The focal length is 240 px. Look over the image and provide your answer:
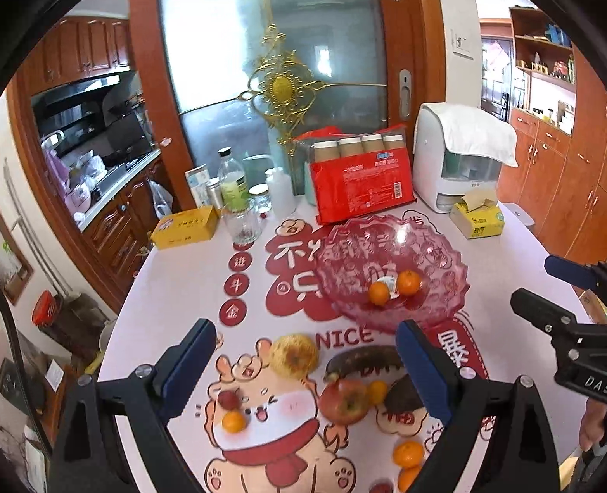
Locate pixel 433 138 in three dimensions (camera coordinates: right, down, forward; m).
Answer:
(0.314, -0.264, 0.473)

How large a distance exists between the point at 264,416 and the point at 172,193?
2031 millimetres

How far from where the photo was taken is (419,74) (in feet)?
1.608

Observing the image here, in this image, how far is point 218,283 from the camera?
47.6 cm

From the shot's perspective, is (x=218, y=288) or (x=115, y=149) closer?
(x=218, y=288)

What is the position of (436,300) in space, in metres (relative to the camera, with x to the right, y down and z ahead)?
(0.225, 0.090, 0.351)

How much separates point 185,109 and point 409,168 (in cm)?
64.7

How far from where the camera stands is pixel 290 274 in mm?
476

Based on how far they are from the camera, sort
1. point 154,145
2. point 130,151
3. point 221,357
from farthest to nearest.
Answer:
point 154,145
point 130,151
point 221,357

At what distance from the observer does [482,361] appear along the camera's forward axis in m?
0.275

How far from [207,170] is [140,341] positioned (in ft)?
1.710

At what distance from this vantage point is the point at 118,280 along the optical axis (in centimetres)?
110.9

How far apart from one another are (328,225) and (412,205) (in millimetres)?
261

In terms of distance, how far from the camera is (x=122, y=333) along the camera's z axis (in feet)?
1.259

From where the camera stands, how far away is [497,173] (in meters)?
0.495

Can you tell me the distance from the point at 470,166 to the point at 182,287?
0.767 meters

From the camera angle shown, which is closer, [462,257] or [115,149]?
[462,257]

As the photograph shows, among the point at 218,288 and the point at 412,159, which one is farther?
the point at 412,159

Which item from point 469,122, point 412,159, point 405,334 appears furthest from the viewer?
point 412,159

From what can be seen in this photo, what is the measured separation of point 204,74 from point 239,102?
0.141m

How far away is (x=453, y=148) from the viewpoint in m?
0.422

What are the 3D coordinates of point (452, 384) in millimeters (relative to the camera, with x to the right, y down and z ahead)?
(51, 46, 59)

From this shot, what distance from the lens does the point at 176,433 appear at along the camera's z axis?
240 mm
